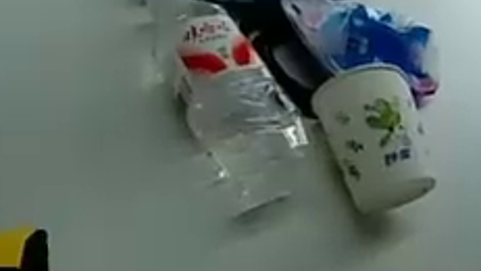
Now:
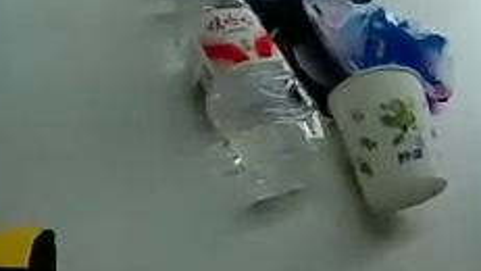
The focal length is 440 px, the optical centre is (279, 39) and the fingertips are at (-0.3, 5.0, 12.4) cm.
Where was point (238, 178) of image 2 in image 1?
[223, 188]
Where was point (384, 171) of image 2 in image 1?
[371, 174]
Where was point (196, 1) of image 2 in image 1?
[172, 10]
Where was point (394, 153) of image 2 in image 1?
[381, 154]
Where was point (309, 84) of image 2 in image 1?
[290, 87]
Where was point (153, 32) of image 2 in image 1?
[131, 42]
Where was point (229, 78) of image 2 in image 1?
[209, 87]
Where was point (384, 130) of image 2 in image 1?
[369, 131]
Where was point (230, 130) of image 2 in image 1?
[211, 140]
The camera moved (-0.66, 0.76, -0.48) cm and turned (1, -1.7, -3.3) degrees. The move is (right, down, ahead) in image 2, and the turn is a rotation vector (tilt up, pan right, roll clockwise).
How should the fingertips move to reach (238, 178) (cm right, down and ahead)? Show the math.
Same point in image 1: (223, 188)
Lens distortion: too large to triangulate
Estimated depth ≈ 25.8 cm
Right of the camera ≈ -2.5 cm
Down from the camera ≈ 8.5 cm
Offset = (right, down, depth) − fingertips = (-2.5, 8.5, 25.8) − (-0.3, 5.0, 12.4) = (-2.2, 3.5, 13.4) cm
Between the fingers? no
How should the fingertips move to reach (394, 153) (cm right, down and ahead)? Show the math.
Same point in image 1: (381, 154)
Lens distortion: small
Corrected for the turn = (381, 154) rotated by (-1, 1.7, 3.3) degrees = (388, 169)
Disparity in y = 169 − 153 = 16 px
Pixels from centre = 169 − 39 = 130 px
Depth = (focal length × move down − pixels from centre × move ahead) / disparity = (440 × 0.76 − 130 × (-0.48)) / 16 = (334.4 − (-62.4)) / 16 = 396.8 / 16 = 24.8 cm
Right of the camera ≈ 6.8 cm
Down from the camera ≈ 6.7 cm
Offset = (right, down, depth) − fingertips = (6.8, 6.7, 24.8) − (-0.3, 5.0, 12.4) = (7.1, 1.7, 12.4) cm
Between the fingers? no
